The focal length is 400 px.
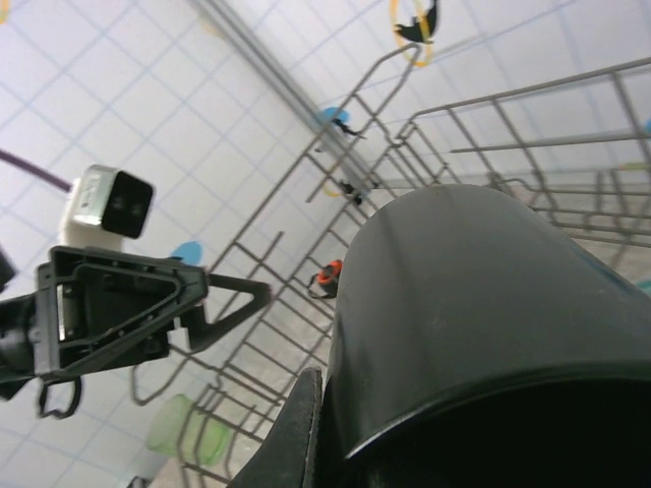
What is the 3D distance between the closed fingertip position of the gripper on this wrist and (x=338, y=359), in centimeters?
1.4

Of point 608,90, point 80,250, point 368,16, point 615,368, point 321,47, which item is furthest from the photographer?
point 321,47

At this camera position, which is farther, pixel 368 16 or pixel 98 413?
pixel 98 413

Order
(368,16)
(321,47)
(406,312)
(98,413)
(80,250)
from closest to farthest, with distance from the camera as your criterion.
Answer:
(406,312) < (80,250) < (368,16) < (321,47) < (98,413)

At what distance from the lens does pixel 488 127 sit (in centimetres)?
54.3

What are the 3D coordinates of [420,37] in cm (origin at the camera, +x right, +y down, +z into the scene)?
(11.3, -25.6, 48.8)

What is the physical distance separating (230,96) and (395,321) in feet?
2.420

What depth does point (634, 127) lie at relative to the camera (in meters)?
0.386

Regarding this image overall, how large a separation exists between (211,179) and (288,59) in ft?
0.839

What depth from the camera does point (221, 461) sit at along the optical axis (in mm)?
587

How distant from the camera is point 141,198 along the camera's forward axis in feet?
0.913

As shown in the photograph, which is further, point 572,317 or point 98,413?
point 98,413

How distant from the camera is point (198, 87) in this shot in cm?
70.0

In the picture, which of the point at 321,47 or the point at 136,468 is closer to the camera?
the point at 321,47

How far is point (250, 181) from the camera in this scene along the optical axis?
76.5cm

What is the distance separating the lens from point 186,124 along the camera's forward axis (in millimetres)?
699

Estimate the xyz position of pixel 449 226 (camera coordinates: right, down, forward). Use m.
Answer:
(0.030, -0.005, 0.100)

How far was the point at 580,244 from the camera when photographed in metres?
0.409

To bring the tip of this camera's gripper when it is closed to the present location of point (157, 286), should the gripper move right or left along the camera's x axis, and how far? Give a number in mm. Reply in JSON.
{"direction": "left", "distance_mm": 99}

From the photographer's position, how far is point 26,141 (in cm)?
59.4

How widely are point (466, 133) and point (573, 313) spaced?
0.510m

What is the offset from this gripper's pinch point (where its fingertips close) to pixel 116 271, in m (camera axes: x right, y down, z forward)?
(-0.116, -0.020, 0.117)

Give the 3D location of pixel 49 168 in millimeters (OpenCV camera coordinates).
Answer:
(-435, -119, 611)

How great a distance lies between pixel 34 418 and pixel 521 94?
859 mm

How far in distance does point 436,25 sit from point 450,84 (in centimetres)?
8.3

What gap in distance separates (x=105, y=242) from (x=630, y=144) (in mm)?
515

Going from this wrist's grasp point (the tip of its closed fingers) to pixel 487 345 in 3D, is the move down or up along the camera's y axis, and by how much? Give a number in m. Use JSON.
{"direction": "up", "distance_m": 0.019}
